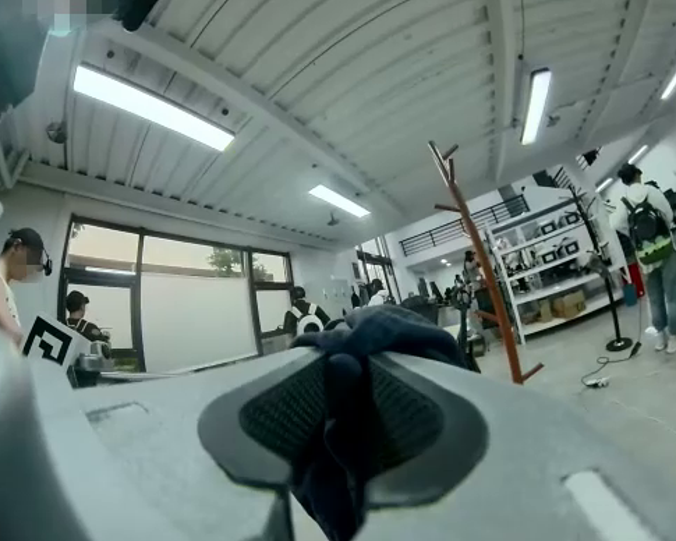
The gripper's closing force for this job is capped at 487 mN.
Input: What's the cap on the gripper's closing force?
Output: 487 mN
Input: Give me the direct distance from the coat rack at [487, 269] to the spot at pixel [300, 62]. In feet, please.
Output: Best guess: 6 ft.
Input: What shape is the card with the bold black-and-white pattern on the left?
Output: Square
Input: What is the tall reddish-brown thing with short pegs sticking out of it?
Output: A coat rack
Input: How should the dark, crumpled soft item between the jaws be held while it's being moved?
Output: Grip it firmly and lift it clear so loose folds don't snag or drag.
